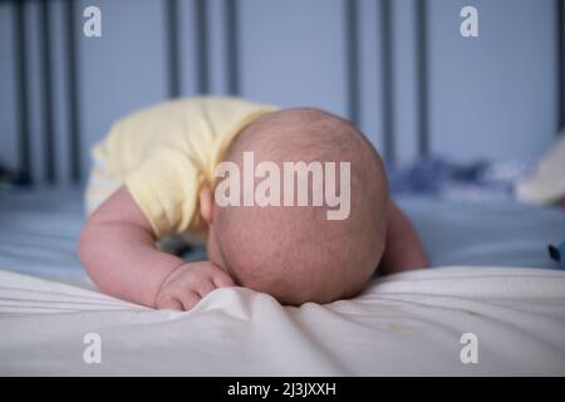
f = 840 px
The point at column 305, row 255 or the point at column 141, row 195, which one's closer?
point at column 305, row 255

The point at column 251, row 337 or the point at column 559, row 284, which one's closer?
point at column 251, row 337

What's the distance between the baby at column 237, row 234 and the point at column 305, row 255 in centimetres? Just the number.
4.9

